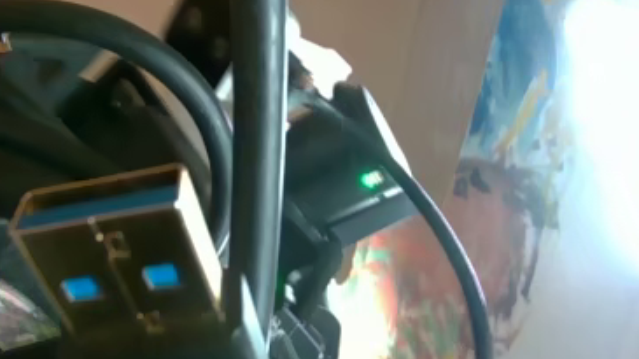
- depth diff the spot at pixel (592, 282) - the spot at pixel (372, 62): 1.7 meters.
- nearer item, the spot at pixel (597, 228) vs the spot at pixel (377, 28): The spot at pixel (377, 28).
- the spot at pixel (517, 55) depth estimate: 2.4 meters.
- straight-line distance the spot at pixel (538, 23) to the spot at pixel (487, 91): 0.3 meters.
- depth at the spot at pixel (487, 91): 2.4 meters.
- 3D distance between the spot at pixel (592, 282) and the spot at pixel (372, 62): 2.1 meters.
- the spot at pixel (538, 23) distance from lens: 2.4 meters.
